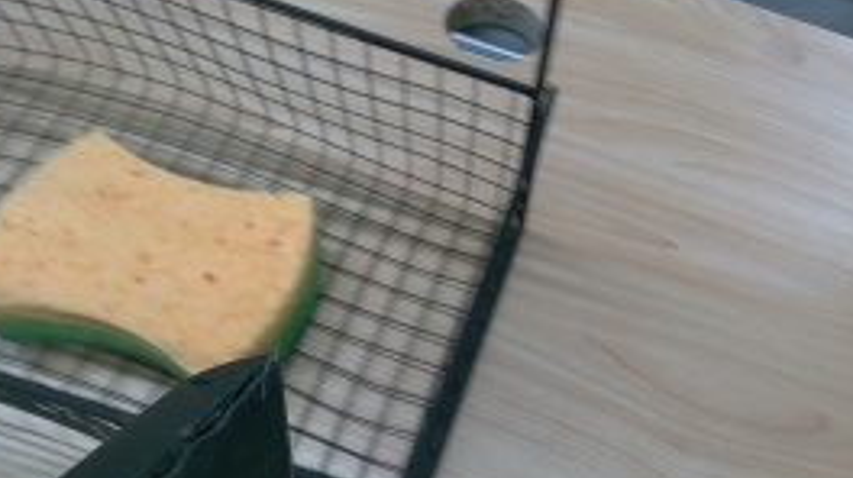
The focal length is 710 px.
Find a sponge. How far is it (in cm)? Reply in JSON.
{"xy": [140, 263], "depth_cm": 22.7}
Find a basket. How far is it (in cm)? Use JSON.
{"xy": [24, 50], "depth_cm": 29.6}
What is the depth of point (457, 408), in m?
0.249
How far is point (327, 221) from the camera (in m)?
0.278
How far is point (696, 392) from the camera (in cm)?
26.7
